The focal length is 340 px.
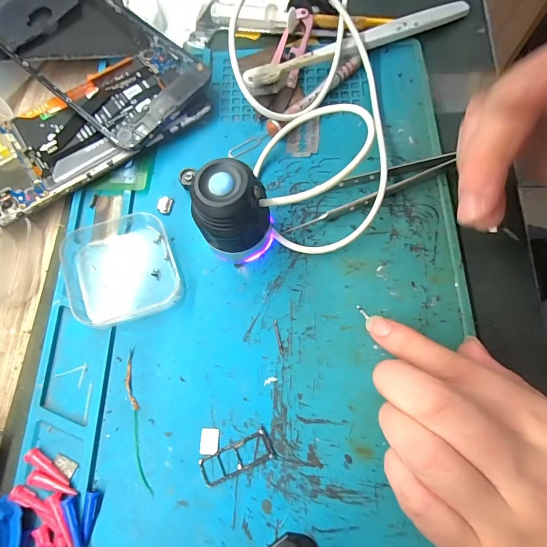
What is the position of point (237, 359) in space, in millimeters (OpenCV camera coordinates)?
(-21, 50, 190)

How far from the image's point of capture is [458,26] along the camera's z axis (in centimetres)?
28.1

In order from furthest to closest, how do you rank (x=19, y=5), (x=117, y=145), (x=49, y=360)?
(x=19, y=5)
(x=117, y=145)
(x=49, y=360)

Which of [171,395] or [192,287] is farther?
[192,287]

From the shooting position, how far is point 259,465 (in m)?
0.169

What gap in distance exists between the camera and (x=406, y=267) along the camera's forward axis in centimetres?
20.8

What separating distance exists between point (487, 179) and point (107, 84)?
0.831 feet

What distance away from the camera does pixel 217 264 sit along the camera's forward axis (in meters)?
0.212

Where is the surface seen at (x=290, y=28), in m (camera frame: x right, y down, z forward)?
(0.011, -0.182, 0.269)

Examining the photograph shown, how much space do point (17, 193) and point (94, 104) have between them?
0.083 m

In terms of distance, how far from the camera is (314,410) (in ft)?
0.587

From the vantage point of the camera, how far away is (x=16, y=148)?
0.231m

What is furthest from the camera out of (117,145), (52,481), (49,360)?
(117,145)

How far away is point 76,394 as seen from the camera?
0.184 m

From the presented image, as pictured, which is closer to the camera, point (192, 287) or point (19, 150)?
point (192, 287)

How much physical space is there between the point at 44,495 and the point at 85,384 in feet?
0.185

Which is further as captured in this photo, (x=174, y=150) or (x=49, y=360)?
(x=174, y=150)

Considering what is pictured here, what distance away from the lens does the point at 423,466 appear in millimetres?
126

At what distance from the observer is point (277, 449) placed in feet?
0.563

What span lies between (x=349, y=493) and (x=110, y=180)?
0.240m

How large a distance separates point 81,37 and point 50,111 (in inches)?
2.96

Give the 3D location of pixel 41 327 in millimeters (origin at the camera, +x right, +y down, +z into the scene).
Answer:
(-145, 35, 201)

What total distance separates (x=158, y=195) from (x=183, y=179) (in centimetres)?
2.2
